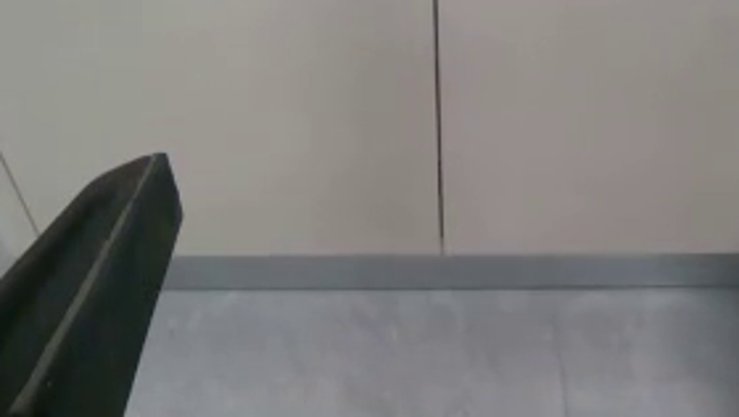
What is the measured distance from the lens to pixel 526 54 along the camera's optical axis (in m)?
0.700

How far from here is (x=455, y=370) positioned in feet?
3.038

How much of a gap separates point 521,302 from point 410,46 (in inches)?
15.84

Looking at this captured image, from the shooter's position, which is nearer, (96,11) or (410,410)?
(96,11)

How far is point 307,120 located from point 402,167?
0.333 feet

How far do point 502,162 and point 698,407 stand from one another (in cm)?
33.1

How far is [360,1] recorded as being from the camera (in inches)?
26.62

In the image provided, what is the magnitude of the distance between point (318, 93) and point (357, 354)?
0.341 metres

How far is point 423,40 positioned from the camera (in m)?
0.699

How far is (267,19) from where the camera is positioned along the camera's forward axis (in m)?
0.693

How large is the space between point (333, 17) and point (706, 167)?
0.374 m

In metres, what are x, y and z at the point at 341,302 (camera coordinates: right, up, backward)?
(-0.030, -0.111, -1.020)

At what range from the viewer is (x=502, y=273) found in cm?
99.2

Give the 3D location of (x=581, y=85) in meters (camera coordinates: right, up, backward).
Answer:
(0.184, 0.106, -0.721)

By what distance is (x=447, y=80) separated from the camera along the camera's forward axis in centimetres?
72.6

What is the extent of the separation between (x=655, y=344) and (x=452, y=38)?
1.443ft

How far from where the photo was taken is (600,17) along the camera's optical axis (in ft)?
2.199

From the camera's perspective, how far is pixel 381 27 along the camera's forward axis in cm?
69.3

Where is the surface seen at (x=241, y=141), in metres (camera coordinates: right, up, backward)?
(-0.114, 0.062, -0.788)

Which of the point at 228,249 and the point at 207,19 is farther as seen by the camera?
the point at 228,249

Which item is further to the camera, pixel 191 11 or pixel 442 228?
pixel 442 228
